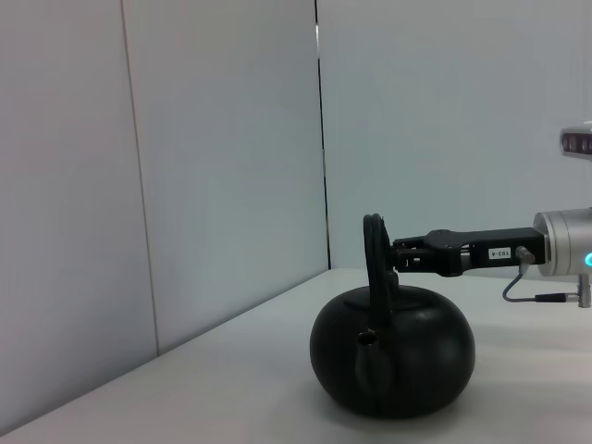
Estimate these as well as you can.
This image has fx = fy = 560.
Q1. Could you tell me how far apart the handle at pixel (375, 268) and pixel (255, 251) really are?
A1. roughly 14 in

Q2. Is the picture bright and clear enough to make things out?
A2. Yes, the light is soft and fairly even, and the main shapes are easy to make out, though the image is slightly soft.

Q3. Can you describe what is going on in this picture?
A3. A round black kettle-like vessel with a spout and an upright handle sits on a white surface. A black gripper on a silver robot arm reaches in from the right, right up to the handle. Plain pale panels stand behind them.

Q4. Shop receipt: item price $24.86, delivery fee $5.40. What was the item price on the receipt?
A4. The item price was $24.86.

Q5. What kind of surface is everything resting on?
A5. It is a plain, smooth white surface, like a tabletop.

